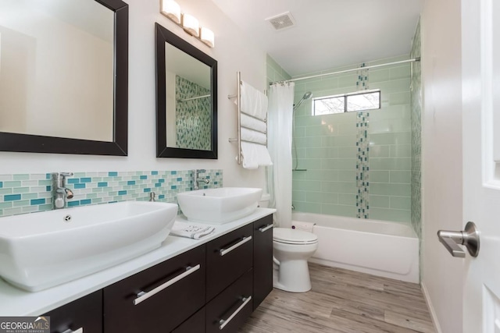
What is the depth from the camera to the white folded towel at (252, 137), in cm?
225.2
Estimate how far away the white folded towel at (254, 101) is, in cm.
225.4
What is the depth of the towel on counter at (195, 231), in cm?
116.4
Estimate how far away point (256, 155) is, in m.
2.199
